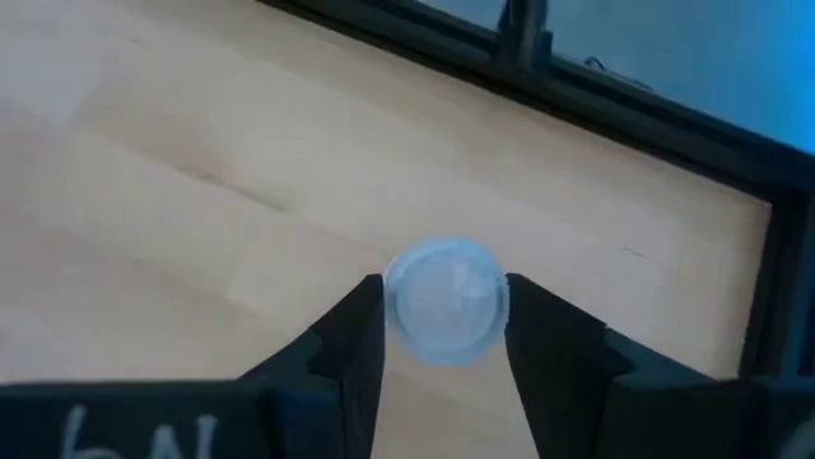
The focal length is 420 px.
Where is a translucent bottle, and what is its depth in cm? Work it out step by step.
Position in the image: (445, 302)
Edges: (446, 239), (446, 364)
Apparent size = 364 - 239 = 125 px
Actual size ~ 3.1 cm
Distance from the camera = focal length * actual size / apparent size = 420 * 3.1 / 125 = 10.4 cm
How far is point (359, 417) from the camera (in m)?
0.076
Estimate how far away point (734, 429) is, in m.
0.040
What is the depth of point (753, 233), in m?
0.208
